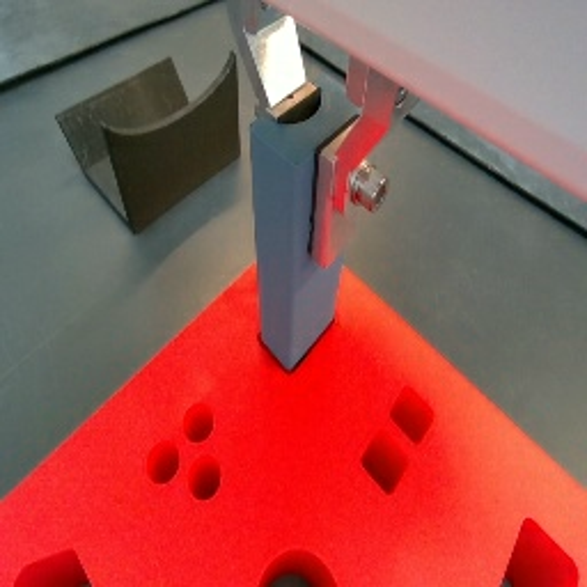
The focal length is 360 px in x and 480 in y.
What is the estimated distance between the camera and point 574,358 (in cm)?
26.2

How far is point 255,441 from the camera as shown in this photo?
16.9 centimetres

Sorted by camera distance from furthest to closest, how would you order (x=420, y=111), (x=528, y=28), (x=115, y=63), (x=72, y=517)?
(x=115, y=63) → (x=420, y=111) → (x=72, y=517) → (x=528, y=28)

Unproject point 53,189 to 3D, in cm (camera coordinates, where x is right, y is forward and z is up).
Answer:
(-20.5, 31.4, 7.1)

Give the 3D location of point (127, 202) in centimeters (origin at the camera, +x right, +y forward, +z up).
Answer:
(-12.3, 27.5, 5.4)

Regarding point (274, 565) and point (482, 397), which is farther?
point (482, 397)

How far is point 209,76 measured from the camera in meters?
0.417

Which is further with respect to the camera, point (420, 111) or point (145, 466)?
point (420, 111)

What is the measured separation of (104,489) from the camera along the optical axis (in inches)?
6.11

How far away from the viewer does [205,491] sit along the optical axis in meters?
0.173

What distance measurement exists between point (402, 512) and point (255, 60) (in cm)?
14.9

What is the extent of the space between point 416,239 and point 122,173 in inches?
9.43

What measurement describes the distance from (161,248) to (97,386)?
95mm

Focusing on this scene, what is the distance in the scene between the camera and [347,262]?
29.4 cm

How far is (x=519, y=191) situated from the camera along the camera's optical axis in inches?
13.66

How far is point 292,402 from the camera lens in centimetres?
18.0

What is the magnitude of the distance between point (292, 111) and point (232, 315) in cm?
10.2

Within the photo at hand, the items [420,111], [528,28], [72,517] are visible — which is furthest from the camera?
[420,111]

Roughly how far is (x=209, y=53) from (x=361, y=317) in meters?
0.360

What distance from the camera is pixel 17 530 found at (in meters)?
0.146

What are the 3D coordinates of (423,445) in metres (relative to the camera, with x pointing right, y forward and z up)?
(0.066, 0.173, -0.054)

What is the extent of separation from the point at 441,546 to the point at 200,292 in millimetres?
195

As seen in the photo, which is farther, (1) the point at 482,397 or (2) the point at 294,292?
(1) the point at 482,397
